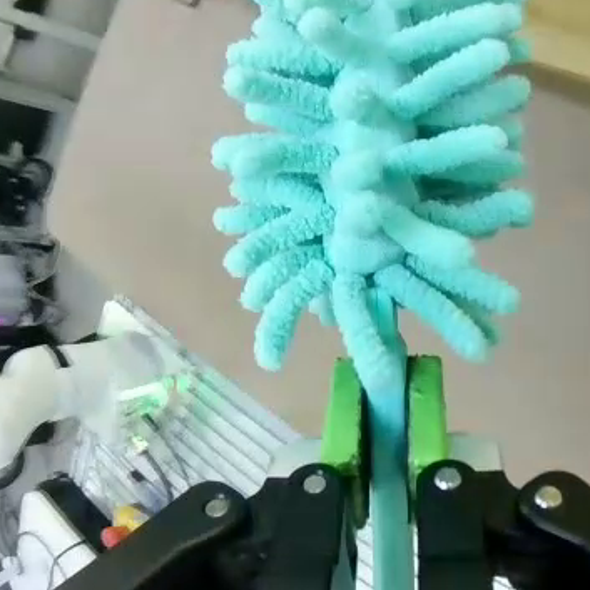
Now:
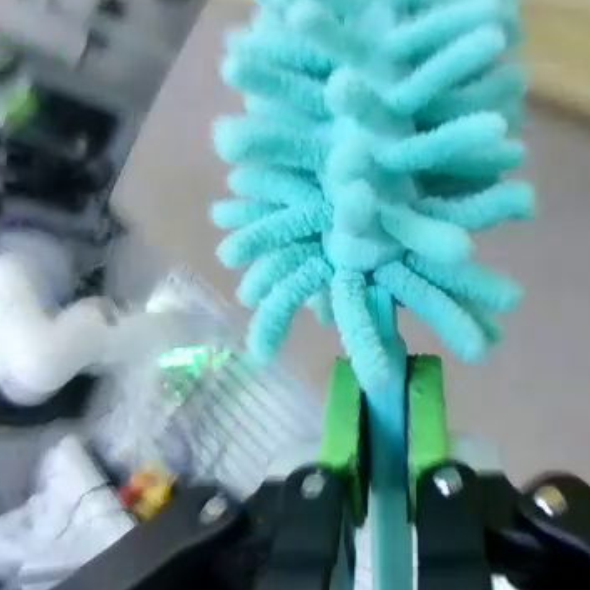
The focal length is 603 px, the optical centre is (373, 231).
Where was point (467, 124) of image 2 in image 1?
moved
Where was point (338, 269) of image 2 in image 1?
moved
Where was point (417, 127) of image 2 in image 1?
moved
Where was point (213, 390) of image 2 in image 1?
[184, 416]
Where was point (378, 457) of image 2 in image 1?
moved
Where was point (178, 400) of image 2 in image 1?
[148, 432]
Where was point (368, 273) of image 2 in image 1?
moved
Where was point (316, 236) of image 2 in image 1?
moved
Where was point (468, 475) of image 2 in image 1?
on the gripper
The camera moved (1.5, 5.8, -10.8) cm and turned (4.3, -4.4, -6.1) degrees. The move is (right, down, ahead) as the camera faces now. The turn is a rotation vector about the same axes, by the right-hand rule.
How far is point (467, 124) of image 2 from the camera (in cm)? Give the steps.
Same point in image 1: it moved, so can't triangulate
Depth ≈ 11.4 cm
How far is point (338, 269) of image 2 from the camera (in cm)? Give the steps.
Same point in image 1: it moved, so can't triangulate
Depth ≈ 12.0 cm
